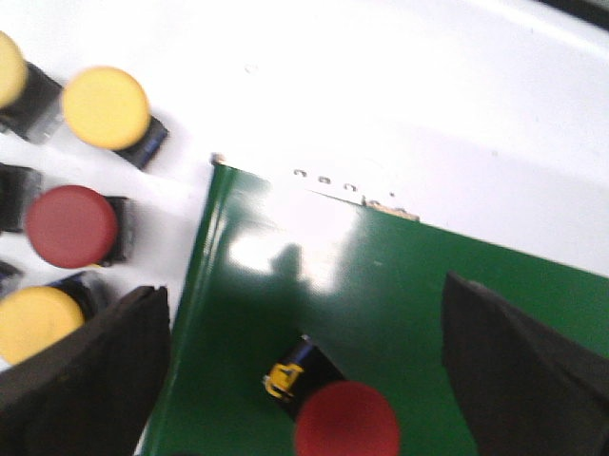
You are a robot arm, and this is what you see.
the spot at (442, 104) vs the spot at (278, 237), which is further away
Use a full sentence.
Out of the spot at (442, 104) and the spot at (278, 237), the one further from the camera is the spot at (442, 104).
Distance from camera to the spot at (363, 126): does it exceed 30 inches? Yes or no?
No
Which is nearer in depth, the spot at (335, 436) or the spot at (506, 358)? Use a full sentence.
Out of the spot at (335, 436) and the spot at (506, 358), closest to the camera is the spot at (506, 358).
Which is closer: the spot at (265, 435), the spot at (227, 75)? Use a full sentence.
In the depth comparison of the spot at (265, 435) and the spot at (227, 75), the closer one is the spot at (265, 435).
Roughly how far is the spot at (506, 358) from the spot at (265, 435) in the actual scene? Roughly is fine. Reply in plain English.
Straight-line distance, the spot at (506, 358) to the spot at (265, 435): 7 inches.
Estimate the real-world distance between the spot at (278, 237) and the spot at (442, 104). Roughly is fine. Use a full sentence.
The actual distance between the spot at (278, 237) and the spot at (442, 104) is close to 7 inches.
